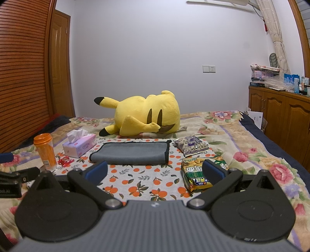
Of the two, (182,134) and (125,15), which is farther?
(125,15)

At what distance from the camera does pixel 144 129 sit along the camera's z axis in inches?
28.88

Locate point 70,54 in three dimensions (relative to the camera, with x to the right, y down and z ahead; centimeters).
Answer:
(-133.0, -113.9, 171.4)

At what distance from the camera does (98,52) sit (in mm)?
1685

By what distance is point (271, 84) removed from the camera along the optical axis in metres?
1.104

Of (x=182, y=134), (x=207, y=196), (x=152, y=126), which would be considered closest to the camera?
(x=207, y=196)

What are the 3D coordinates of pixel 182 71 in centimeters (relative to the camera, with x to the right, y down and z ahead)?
(33.2, -69.6, 167.8)

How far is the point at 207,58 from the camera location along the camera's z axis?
1.584 m

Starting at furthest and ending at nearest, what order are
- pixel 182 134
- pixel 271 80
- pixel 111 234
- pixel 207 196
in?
pixel 271 80 → pixel 182 134 → pixel 207 196 → pixel 111 234

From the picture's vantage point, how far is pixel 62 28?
1.385 m

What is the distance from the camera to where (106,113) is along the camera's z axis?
77.05 inches

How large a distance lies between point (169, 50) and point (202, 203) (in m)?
1.854

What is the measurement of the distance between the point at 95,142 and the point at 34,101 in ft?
2.105

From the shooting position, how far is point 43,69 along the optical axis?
799mm

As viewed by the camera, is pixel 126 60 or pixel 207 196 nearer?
pixel 207 196

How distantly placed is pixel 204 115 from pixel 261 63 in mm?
1426

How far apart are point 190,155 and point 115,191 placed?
0.304 meters

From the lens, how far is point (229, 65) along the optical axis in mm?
1568

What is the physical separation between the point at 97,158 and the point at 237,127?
2.726ft

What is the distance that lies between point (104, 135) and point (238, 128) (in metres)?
0.840

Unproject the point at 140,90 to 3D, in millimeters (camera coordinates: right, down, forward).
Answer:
(-196, -478, 1809)

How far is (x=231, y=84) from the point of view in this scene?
1638 mm
